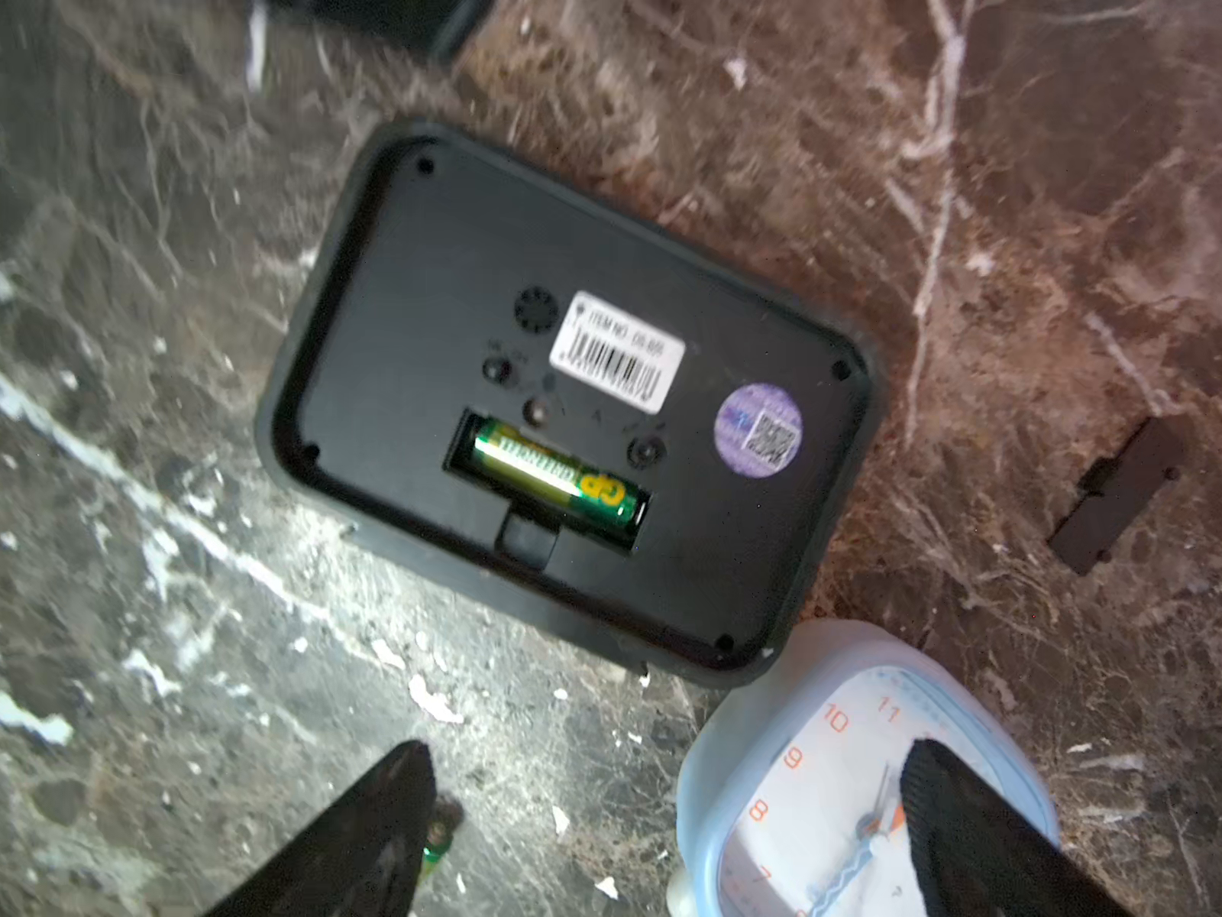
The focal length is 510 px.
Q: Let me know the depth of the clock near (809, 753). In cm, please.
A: 14.4 cm
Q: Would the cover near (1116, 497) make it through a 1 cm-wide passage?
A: nope
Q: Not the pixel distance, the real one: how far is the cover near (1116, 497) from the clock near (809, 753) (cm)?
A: 13.7 cm
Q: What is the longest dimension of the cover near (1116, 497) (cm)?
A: 6.4 cm
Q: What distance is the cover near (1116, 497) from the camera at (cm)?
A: 17.7 cm
